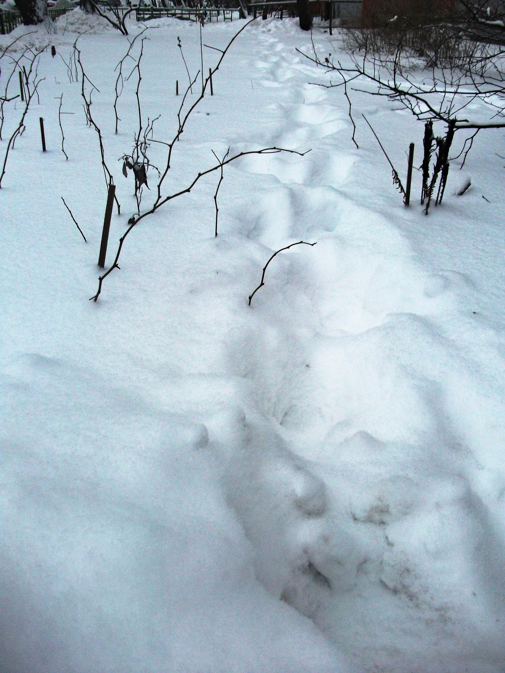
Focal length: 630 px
[request] What does the bare branch at (392,167) measure across? Give it in m.
[reply] 0.01
[request] What's the distance to the wooden stake at (106,225) from the camera position? Give it in m.
[reply] 2.28
